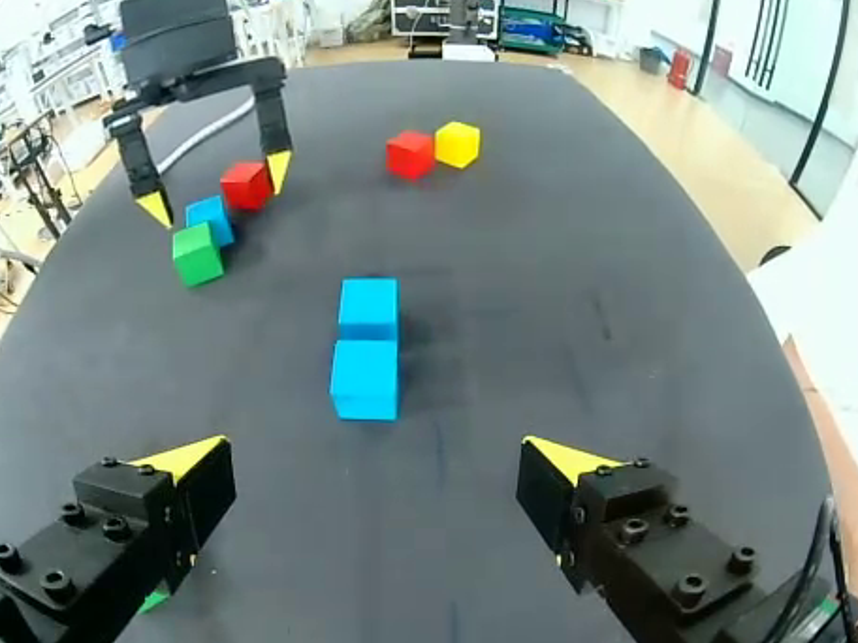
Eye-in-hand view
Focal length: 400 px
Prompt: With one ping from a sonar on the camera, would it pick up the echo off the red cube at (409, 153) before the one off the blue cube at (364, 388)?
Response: no

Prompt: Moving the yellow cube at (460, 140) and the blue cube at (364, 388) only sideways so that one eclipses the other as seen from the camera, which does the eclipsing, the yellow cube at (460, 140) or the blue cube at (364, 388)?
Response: the blue cube

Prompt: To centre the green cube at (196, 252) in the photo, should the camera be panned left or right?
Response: left

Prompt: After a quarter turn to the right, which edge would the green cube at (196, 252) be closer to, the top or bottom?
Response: top

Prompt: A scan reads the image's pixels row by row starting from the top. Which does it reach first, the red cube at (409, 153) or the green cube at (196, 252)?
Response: the red cube

